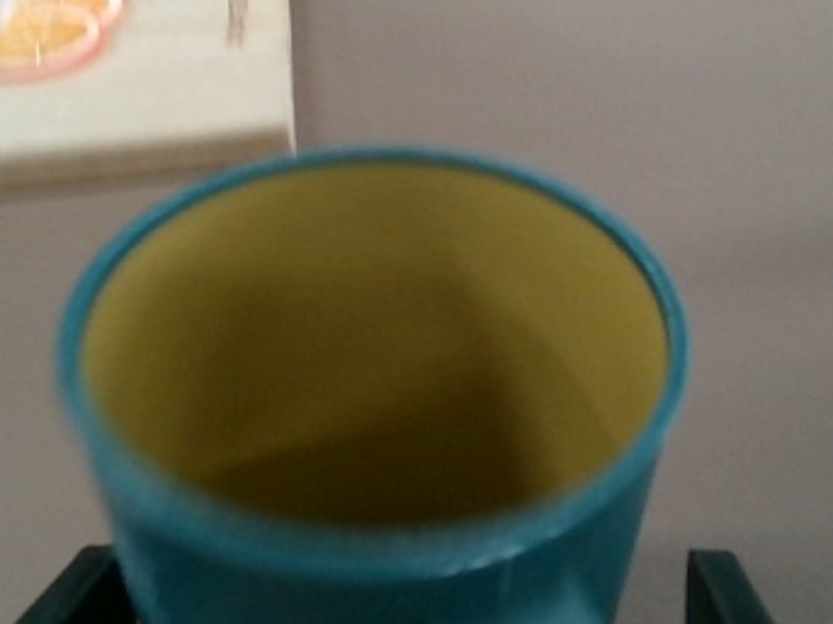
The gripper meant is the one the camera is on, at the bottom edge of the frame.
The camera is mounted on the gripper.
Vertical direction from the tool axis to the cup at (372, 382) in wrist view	Up.
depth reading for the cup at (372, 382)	7 in.
